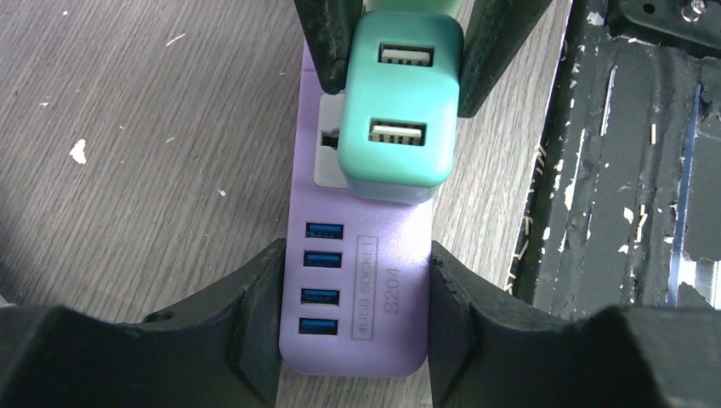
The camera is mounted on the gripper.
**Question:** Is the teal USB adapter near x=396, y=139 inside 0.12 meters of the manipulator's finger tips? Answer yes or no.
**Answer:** yes

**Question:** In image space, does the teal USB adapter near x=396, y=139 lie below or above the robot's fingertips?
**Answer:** above

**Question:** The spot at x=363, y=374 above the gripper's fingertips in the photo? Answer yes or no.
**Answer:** no

